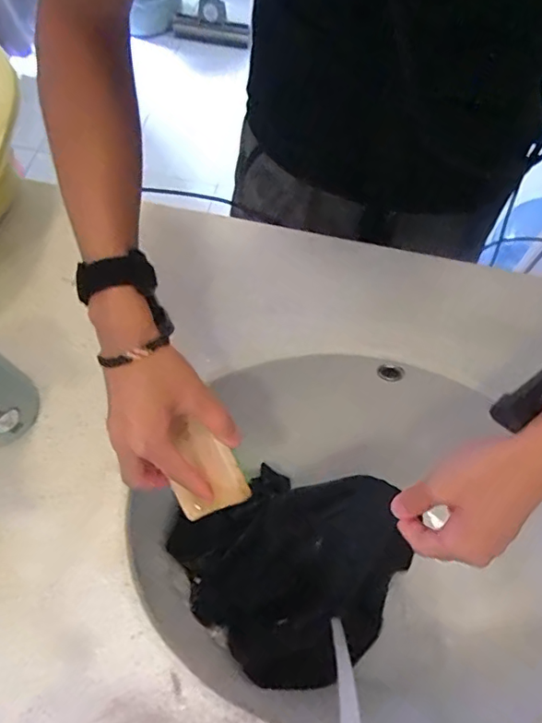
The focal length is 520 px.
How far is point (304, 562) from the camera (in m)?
0.431
